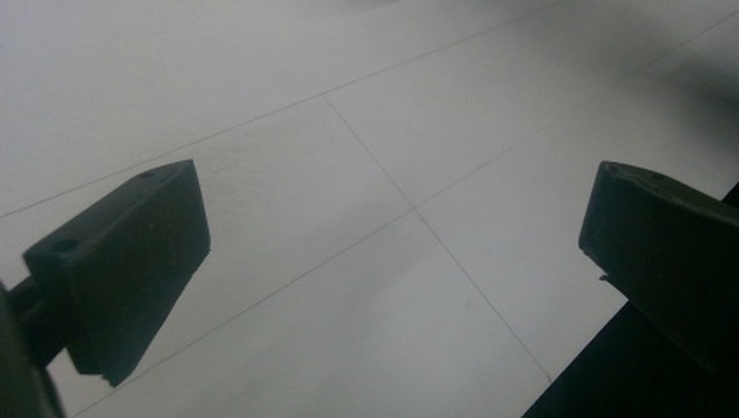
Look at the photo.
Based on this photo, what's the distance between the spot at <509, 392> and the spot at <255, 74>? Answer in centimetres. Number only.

22

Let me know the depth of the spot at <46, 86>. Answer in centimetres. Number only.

20

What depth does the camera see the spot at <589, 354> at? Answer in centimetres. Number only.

19

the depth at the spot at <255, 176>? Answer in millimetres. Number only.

199

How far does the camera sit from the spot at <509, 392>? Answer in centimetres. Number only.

17

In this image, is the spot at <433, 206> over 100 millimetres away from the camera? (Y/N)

Y

